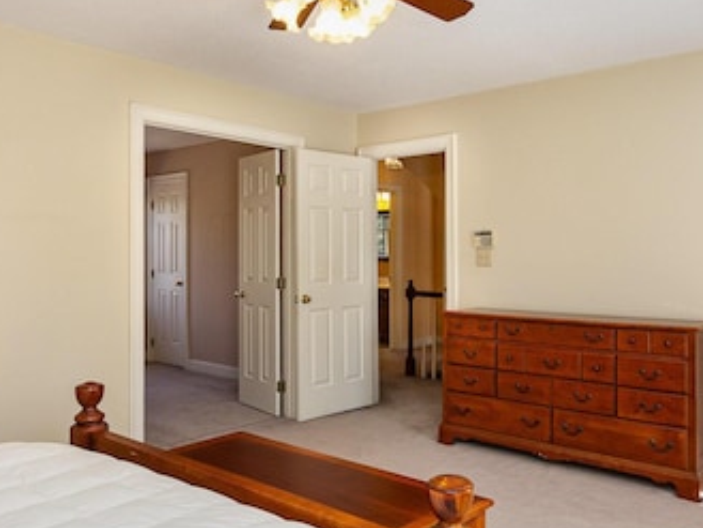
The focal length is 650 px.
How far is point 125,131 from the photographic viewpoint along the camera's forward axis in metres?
3.92

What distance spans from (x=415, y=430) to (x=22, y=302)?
2.60m

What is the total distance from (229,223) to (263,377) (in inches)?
83.5

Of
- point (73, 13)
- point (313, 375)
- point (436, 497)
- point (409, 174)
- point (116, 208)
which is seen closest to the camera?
point (436, 497)

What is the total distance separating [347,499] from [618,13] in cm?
261

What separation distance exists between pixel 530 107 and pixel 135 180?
2604mm

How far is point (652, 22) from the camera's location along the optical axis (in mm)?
3212

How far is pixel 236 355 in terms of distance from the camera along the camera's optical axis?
670 cm

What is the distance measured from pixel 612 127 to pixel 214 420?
3463mm

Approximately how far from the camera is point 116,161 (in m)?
3.87

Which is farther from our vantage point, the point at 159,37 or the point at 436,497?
the point at 159,37

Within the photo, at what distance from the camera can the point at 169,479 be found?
5.90ft

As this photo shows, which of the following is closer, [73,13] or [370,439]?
[73,13]

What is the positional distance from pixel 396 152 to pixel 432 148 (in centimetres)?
35

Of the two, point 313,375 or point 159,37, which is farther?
point 313,375

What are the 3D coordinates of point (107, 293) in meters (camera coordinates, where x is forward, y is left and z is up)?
(3.85, 1.41, -0.17)

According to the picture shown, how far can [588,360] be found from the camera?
357 centimetres

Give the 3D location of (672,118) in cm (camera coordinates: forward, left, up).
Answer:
(373, -189, 85)

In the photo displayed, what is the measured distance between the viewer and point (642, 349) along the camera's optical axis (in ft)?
11.1

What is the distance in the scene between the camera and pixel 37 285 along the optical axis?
11.7ft

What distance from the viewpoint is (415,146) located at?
5.00 meters

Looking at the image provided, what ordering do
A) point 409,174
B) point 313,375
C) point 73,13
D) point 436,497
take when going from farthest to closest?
point 409,174, point 313,375, point 73,13, point 436,497

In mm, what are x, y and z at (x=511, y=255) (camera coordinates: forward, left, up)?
(4464, -1117, 59)
